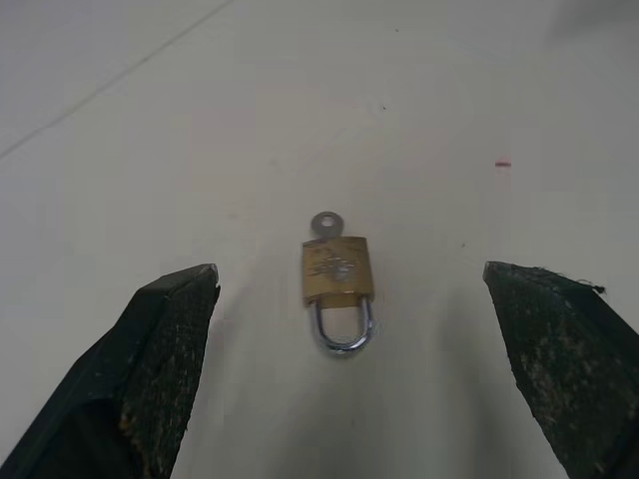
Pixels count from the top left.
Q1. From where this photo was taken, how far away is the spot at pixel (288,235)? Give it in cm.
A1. About 15 centimetres.

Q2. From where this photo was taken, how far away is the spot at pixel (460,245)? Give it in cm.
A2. About 14 centimetres.

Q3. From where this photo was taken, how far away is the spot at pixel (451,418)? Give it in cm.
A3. About 11 centimetres.

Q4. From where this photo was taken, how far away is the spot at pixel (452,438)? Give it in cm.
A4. About 10 centimetres.

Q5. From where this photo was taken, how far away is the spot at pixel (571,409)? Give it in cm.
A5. About 7 centimetres.

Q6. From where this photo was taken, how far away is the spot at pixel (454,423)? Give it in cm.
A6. About 11 centimetres.

